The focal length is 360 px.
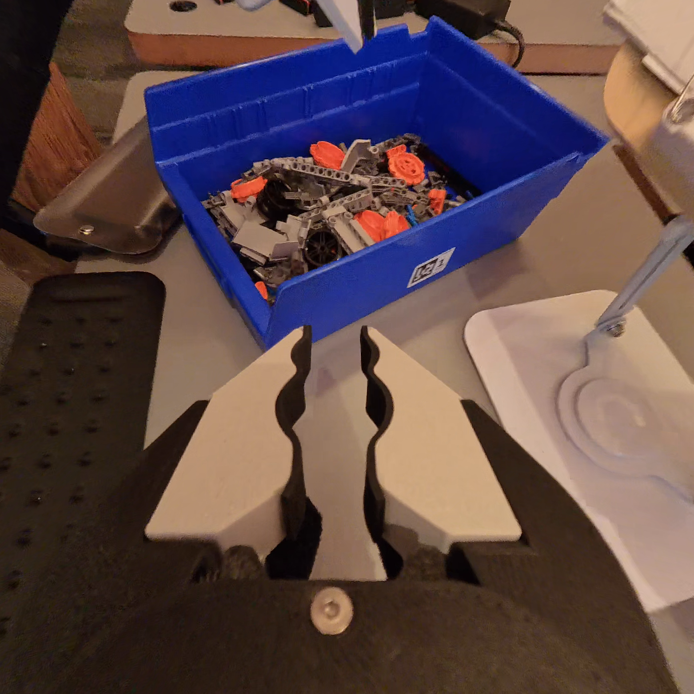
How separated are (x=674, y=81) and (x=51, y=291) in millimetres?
401

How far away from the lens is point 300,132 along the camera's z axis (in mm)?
357

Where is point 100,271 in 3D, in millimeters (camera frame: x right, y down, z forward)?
(-218, -64, 312)

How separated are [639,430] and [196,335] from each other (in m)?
0.345

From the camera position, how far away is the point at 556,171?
0.271m

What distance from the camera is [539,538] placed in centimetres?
6.2

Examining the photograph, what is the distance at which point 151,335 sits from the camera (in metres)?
0.274

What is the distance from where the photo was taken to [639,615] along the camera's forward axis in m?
0.052

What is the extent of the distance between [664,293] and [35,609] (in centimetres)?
46.1

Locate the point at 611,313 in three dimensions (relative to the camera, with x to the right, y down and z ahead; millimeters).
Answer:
(201, -24, 282)

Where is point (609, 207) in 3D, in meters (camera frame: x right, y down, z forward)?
(0.280, -0.147, 0.403)

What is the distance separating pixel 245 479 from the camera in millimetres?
70

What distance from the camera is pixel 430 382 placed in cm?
10.1

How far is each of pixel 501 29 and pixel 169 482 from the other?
0.642m

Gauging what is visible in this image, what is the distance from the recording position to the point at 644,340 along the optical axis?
314 millimetres

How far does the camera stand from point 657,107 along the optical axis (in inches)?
7.21

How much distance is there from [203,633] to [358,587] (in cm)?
2.1

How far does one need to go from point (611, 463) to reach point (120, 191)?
0.464 meters
